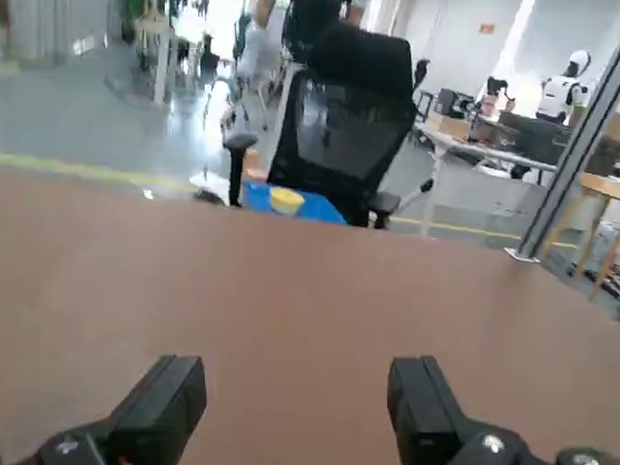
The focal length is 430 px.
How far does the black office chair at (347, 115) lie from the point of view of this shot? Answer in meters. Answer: 1.57 m
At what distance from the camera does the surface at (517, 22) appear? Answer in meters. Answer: 4.60 m
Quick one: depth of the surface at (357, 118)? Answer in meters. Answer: 1.56 m
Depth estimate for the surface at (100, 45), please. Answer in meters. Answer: 5.06 m
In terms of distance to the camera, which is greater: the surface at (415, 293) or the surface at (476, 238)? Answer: The surface at (476, 238)
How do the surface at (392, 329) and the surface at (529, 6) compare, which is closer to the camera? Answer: The surface at (392, 329)
